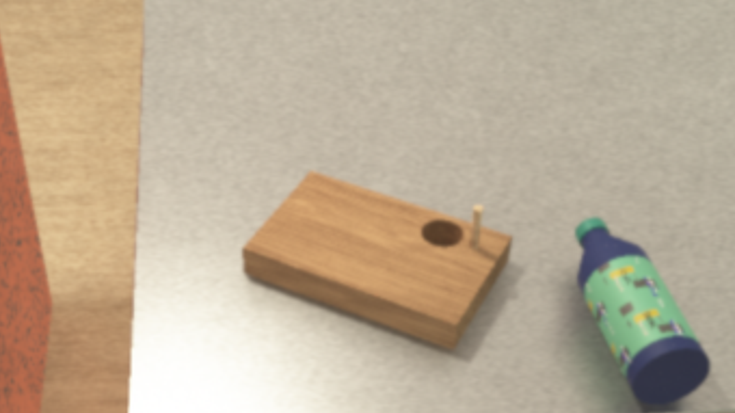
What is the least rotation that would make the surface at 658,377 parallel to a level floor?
90°
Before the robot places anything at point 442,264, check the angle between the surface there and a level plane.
0°
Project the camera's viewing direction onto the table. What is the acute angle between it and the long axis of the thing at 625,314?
14°
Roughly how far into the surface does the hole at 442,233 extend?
1.2 inches
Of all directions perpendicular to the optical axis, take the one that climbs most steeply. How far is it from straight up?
38°
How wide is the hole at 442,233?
1.6 inches
